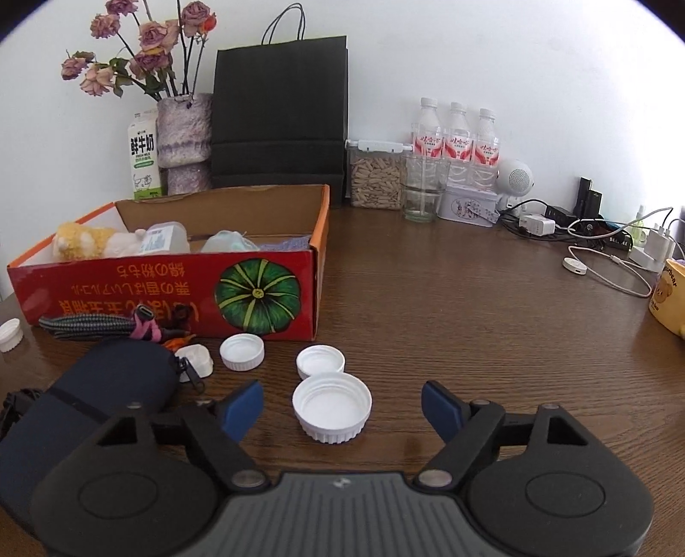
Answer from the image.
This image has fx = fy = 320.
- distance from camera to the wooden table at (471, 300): 0.295 metres
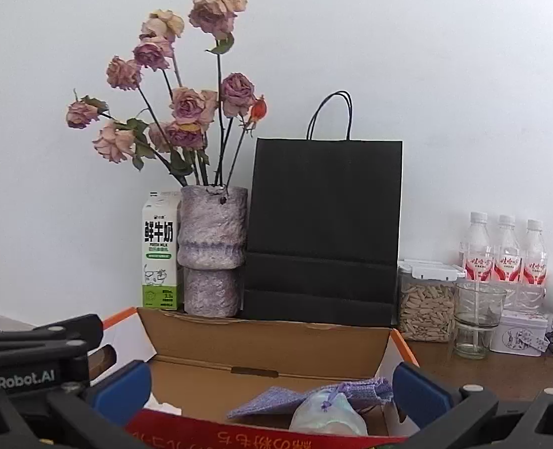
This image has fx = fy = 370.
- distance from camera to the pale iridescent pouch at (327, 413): 0.248 metres
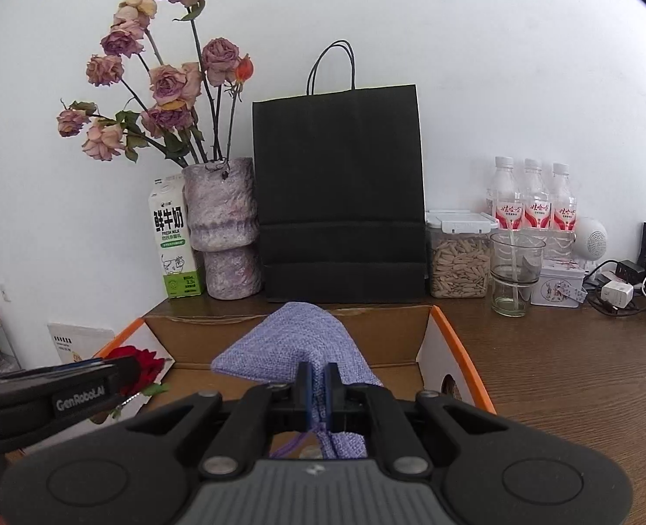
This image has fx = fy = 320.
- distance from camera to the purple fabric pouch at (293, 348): 0.163 metres
